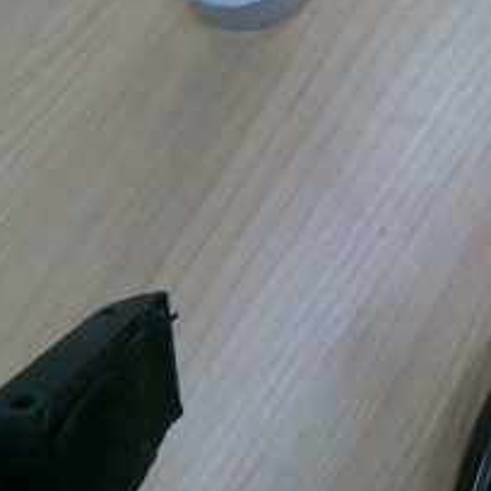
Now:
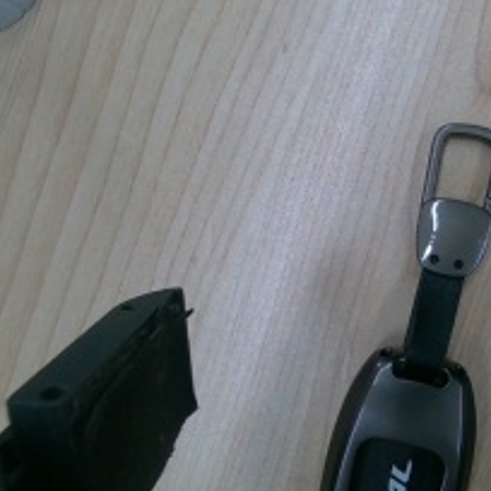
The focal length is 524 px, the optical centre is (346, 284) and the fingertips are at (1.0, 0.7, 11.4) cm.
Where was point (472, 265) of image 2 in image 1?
out of view
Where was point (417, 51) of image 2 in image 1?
out of view
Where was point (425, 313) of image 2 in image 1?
out of view
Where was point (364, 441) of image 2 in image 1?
out of view
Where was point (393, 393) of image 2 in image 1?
out of view
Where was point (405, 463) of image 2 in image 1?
out of view
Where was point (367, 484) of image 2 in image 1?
out of view
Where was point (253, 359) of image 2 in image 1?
[418, 326]
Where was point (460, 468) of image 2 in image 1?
out of view
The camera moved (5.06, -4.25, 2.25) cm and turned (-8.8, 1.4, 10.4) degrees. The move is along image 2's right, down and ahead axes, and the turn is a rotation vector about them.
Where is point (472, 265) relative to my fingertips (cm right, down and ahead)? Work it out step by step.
Match in image 1: out of view, so can't triangulate
Depth ≈ 14.6 cm
Right of the camera = (x - centre x) × depth / focal length = (472 - 346) × 14.6 / 524 = 3.5 cm
Down from the camera = (y - centre y) × depth / focal length = (265 - 284) × 14.6 / 524 = -0.5 cm
Offset = (right, down, depth) - fingertips = (3.5, -0.5, 14.6) - (1.0, 0.7, 11.4) = (2.5, -1.2, 3.2) cm
Is that point where the fingertips would close? no
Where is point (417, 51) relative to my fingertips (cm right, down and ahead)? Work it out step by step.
Match in image 1: out of view, so can't triangulate
Depth ≈ 14.9 cm
Right of the camera = (x - centre x) × depth / focal length = (417 - 346) × 14.9 / 524 = 2.0 cm
Down from the camera = (y - centre y) × depth / focal length = (51 - 284) × 14.9 / 524 = -6.6 cm
Offset = (right, down, depth) - fingertips = (2.0, -6.6, 14.9) - (1.0, 0.7, 11.4) = (1.0, -7.3, 3.5) cm
Is that point where the fingertips would close? no
